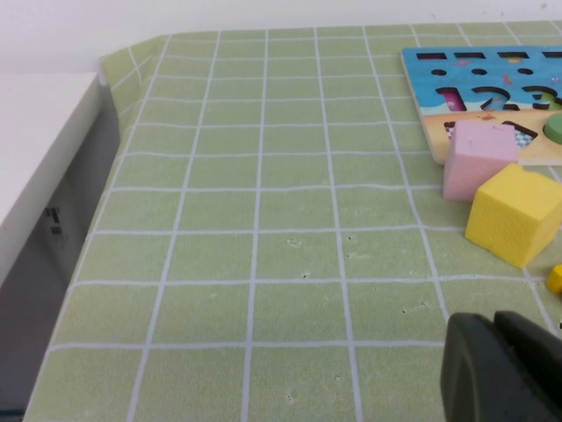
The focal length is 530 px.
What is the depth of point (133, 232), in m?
0.328
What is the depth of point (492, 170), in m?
0.321
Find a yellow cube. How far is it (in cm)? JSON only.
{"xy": [515, 213], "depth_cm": 28.4}
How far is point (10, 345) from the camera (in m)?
0.730
